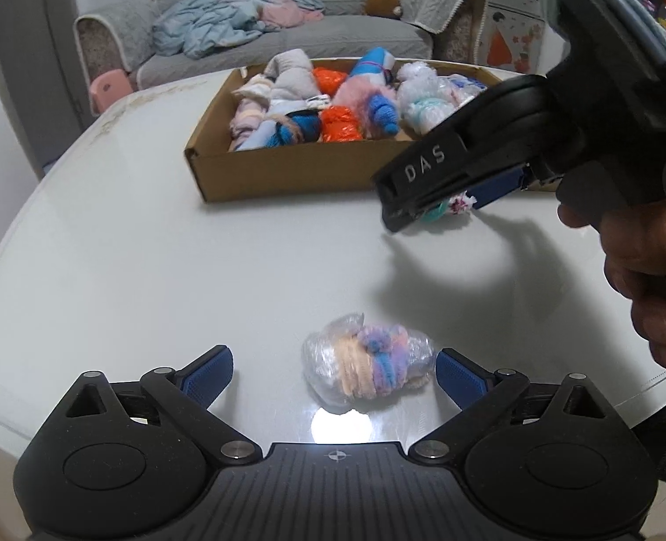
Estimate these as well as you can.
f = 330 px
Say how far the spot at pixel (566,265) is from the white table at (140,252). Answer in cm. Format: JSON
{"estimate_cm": 31.7}

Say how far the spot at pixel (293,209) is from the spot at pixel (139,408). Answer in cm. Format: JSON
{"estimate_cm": 18.4}

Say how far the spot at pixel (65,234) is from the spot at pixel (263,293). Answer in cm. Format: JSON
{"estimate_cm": 23.0}

